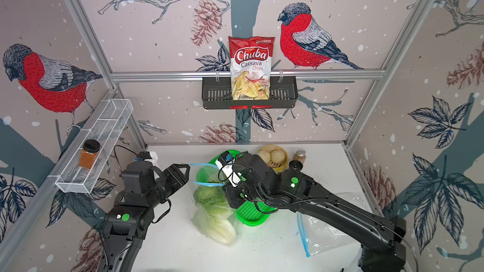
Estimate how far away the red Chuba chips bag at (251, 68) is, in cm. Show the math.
Opposite edges: (251, 36), (251, 100)
Physical span: about 24.6 cm
Apparent span = 100 - 36 = 64 px
Focal length: about 220 px
Distance = focal length * physical span / apparent span = 220 * 24.6 / 64 = 84.6 cm
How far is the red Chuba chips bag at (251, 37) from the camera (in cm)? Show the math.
Opposite edges: (228, 36), (274, 38)
Physical span: about 18.6 cm
Apparent span = sqrt((274 - 228)^2 + (38 - 36)^2) = 46 px
Distance = focal length * physical span / apparent span = 220 * 18.6 / 46 = 89.0 cm
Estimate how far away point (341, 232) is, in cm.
45.2
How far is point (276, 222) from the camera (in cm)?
92.4
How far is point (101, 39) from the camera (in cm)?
84.9
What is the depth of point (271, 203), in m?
0.465
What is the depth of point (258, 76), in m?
0.871
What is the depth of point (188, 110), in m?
1.134
